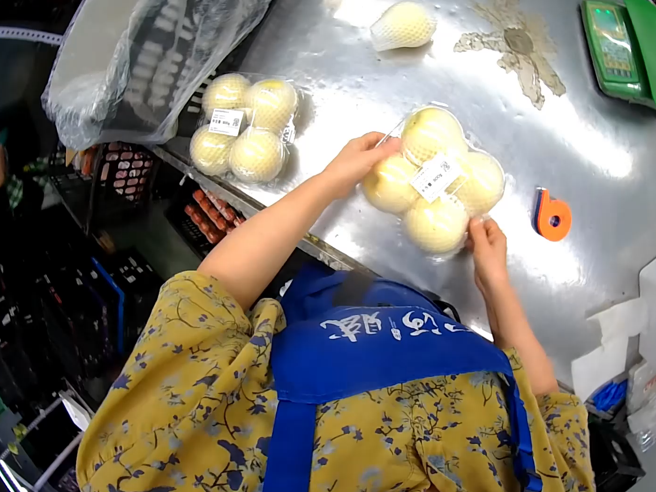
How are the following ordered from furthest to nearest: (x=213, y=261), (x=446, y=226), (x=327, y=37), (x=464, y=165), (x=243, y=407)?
(x=327, y=37), (x=446, y=226), (x=464, y=165), (x=213, y=261), (x=243, y=407)

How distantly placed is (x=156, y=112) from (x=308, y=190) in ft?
0.944

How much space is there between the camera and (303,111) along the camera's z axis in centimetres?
47.8

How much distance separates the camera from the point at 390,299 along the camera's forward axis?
0.353 meters

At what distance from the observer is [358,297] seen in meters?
0.354

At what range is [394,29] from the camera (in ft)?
1.132

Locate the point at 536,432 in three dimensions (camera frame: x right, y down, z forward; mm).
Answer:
(190, 175, 173)

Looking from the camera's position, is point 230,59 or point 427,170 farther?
point 230,59

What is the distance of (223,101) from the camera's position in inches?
16.45

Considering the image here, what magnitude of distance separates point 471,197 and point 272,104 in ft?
1.068

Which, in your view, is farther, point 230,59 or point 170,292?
point 230,59

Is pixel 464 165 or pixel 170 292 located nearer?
pixel 170 292

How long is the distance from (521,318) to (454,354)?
0.203m

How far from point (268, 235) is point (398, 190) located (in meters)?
0.193

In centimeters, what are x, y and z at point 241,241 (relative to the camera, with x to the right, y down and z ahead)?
(-9.5, -0.5, 30.9)

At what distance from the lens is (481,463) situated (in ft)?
0.460

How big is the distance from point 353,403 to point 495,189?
1.118 ft

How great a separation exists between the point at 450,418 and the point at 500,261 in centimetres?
25.6

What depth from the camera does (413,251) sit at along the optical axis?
1.618ft

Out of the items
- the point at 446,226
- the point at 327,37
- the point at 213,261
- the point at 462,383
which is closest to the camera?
the point at 462,383

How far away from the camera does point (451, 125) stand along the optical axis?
0.354 m

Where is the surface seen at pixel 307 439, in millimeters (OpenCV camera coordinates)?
(-15, 113, 142)

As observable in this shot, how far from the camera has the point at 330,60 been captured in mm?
446
